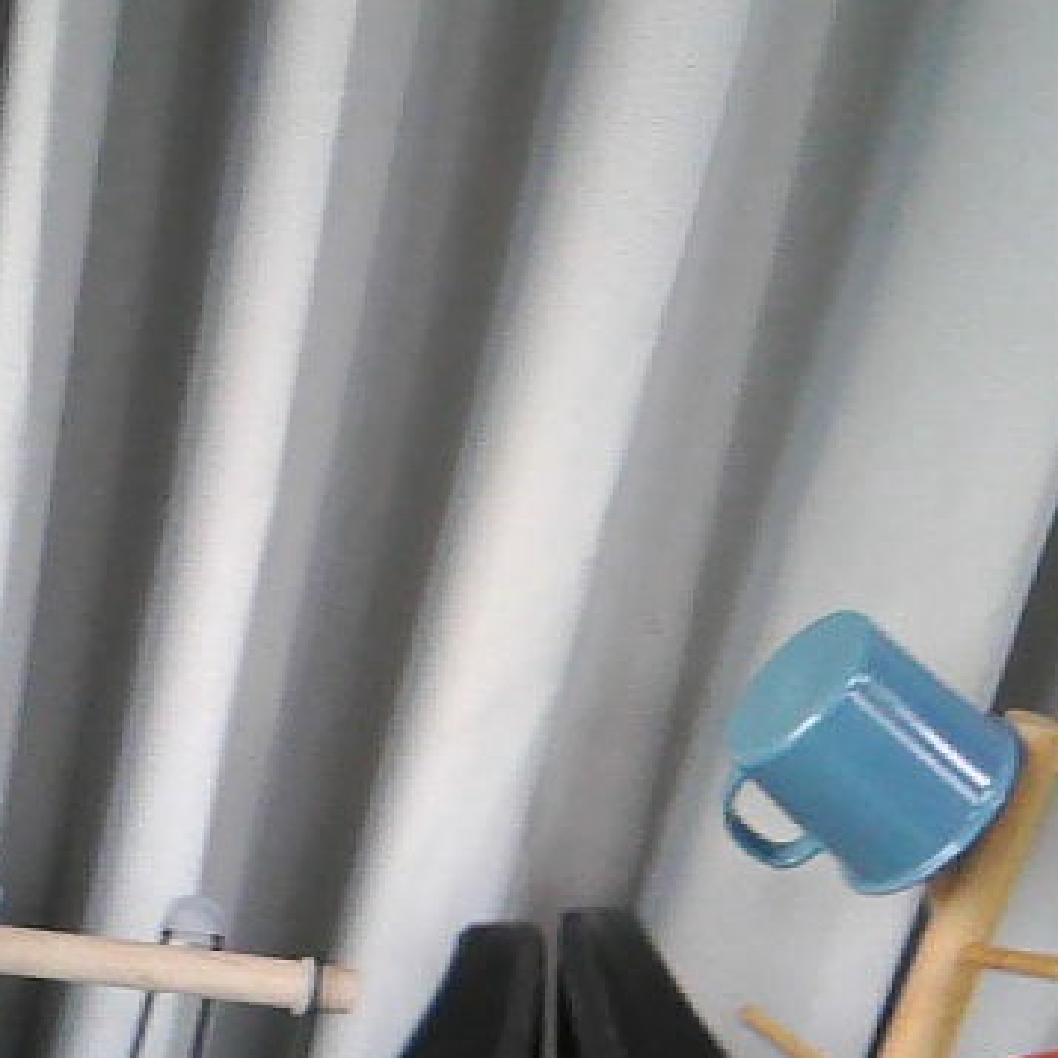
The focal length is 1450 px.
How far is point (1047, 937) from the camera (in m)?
0.645
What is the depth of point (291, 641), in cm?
56.2
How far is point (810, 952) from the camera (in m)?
0.627
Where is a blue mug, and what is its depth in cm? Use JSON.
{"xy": [893, 774], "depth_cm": 45.7}
